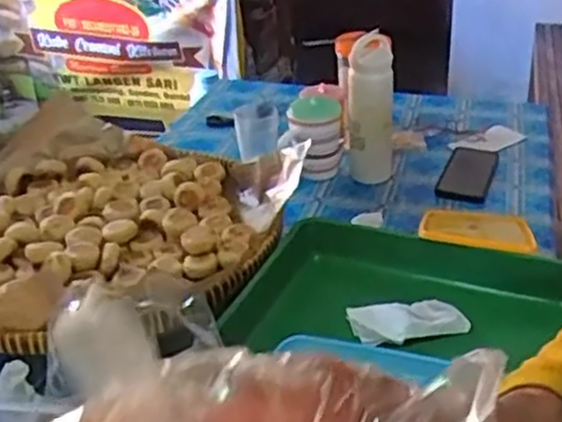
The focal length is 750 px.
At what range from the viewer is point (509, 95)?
2.518 meters

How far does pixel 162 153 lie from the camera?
1.078m

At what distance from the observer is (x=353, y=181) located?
112.5 cm

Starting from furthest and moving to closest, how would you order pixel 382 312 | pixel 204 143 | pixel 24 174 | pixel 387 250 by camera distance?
pixel 204 143 → pixel 24 174 → pixel 387 250 → pixel 382 312

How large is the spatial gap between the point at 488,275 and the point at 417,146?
42.5cm

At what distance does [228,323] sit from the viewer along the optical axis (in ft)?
2.598

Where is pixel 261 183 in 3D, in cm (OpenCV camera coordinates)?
(-2.3, -3.6, 99.4)

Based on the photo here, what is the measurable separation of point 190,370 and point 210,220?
2.323 ft

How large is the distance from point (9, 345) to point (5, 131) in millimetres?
1968

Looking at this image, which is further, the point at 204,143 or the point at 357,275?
the point at 204,143

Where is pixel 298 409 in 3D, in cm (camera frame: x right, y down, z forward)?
(0.6, 5.9, 22.8)

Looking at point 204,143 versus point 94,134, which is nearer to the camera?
point 94,134

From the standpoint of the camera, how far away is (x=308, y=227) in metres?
0.897

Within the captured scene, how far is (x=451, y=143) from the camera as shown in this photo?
122.0cm

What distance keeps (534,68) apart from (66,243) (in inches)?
78.87

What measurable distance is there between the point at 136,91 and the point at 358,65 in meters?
1.768

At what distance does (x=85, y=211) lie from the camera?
986mm

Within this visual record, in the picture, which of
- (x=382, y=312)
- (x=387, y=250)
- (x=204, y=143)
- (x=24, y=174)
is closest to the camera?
(x=382, y=312)

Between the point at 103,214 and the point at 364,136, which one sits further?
the point at 364,136

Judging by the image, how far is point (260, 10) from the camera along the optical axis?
2.687 meters

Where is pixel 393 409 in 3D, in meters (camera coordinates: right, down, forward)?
(0.034, 0.059, 0.224)

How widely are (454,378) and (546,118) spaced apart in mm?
1190

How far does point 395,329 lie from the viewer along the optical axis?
2.555ft
